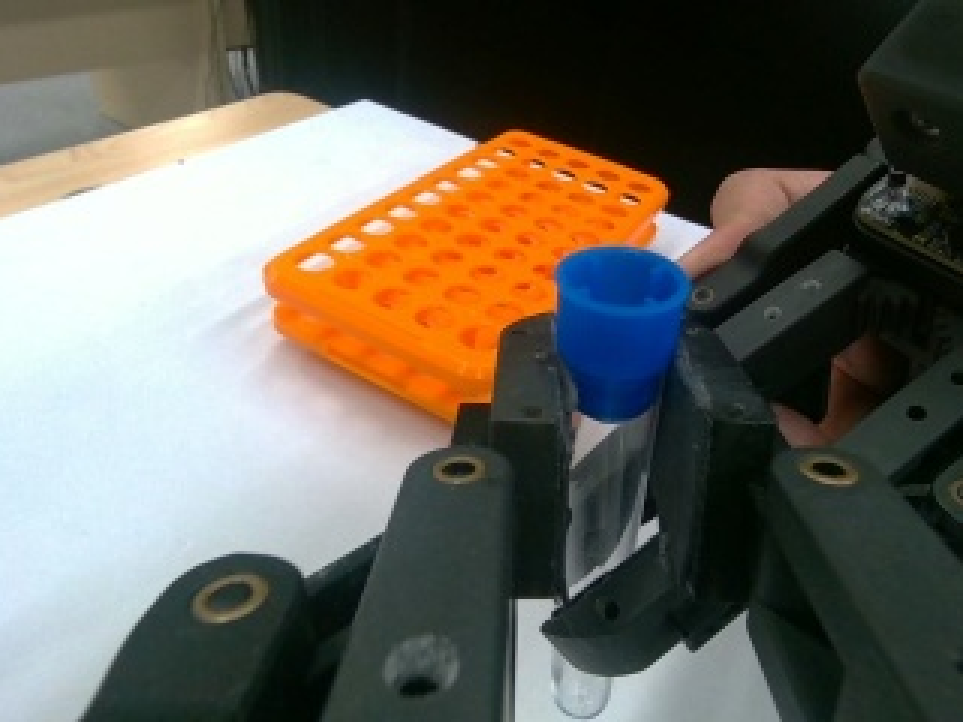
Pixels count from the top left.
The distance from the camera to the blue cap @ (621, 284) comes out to 9.9 cm.
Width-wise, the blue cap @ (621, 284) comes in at 1.7 cm.
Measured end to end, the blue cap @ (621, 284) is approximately 2.5 cm.
